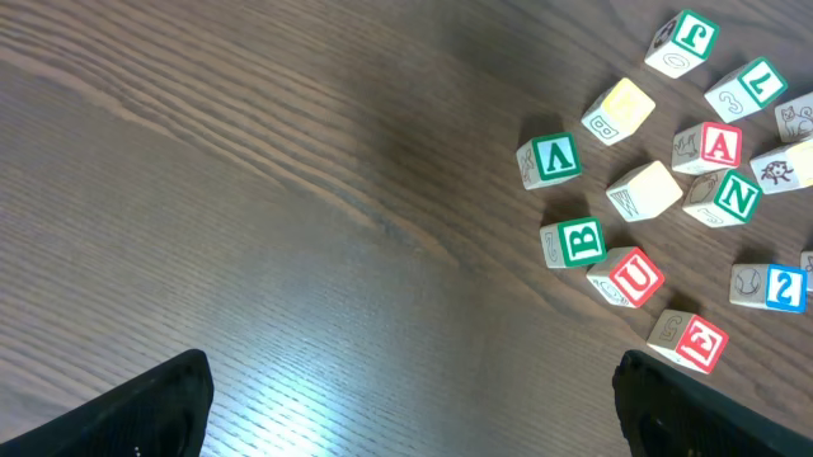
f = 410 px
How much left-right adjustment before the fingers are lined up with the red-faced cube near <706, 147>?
20.9 centimeters to the right.
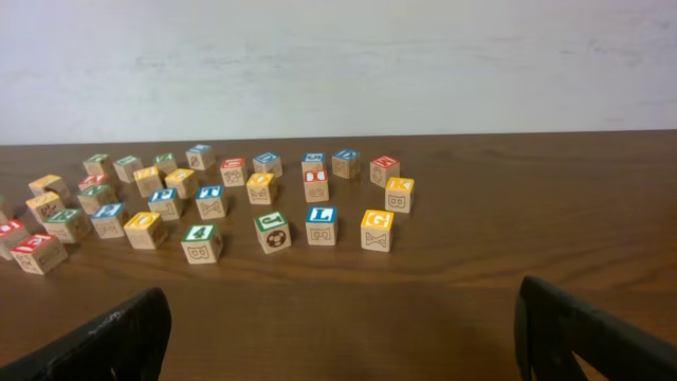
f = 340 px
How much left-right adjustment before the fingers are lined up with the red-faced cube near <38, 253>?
30.8 centimeters to the left.
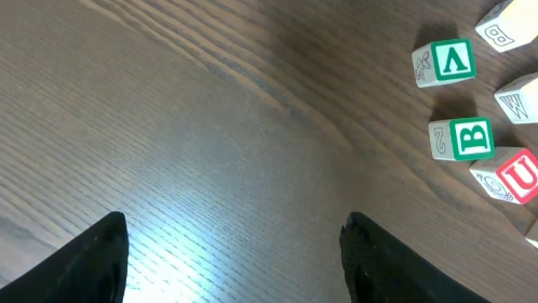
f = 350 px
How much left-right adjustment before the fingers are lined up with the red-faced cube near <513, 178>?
20.4 centimeters to the right.
